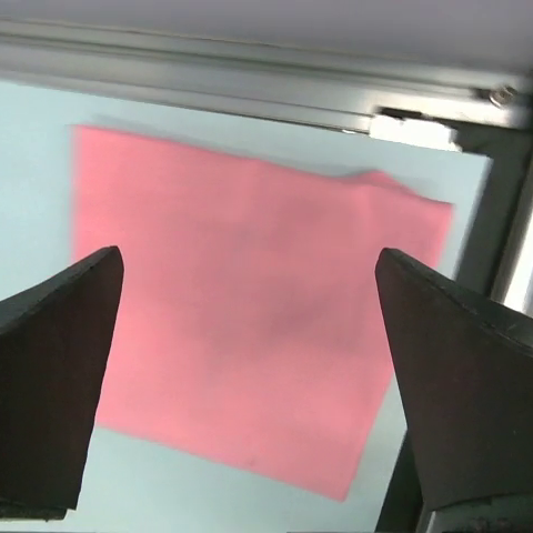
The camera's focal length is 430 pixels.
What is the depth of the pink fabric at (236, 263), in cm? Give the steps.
Real size ~ 22.4 cm
Opposite edges: (179, 448), (267, 163)
Apparent size = sqrt((267 - 179)**2 + (448 - 163)**2) = 298 px
Distance = focal length * real size / apparent size = 430 * 22.4 / 298 = 32.3 cm
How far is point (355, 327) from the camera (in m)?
0.29
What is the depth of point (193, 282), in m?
0.33
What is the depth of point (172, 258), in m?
0.33
